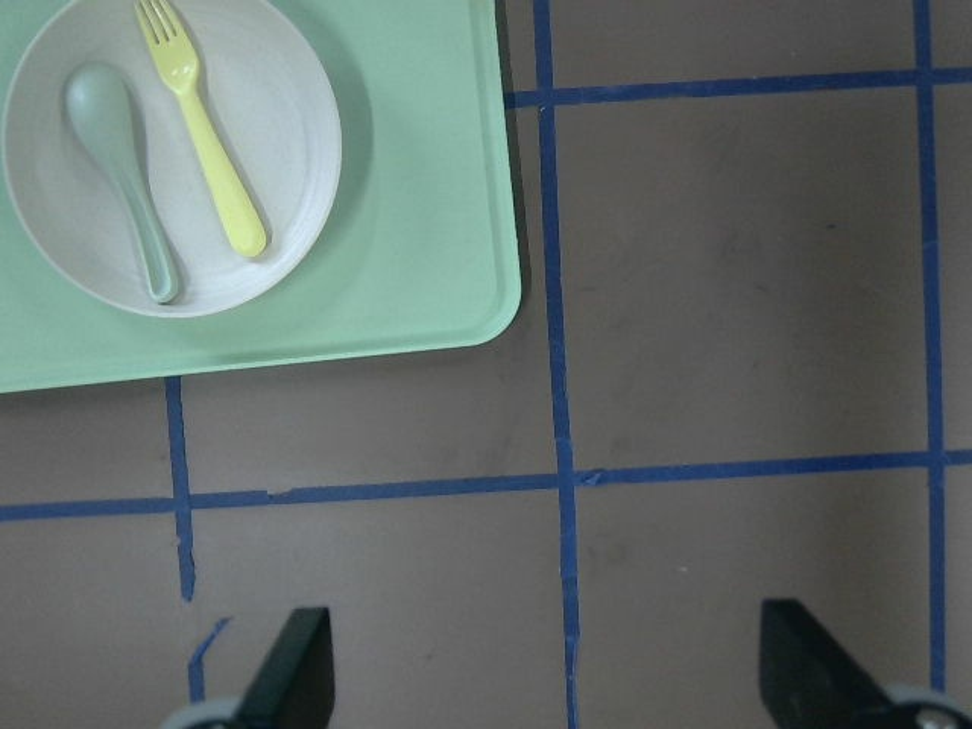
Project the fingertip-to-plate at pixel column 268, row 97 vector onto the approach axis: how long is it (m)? Roughly 0.290 metres
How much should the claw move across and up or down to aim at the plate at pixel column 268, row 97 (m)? 0.150 metres left and 0.193 metres up
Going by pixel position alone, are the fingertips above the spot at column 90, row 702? Yes
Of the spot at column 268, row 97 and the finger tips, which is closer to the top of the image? The spot at column 268, row 97
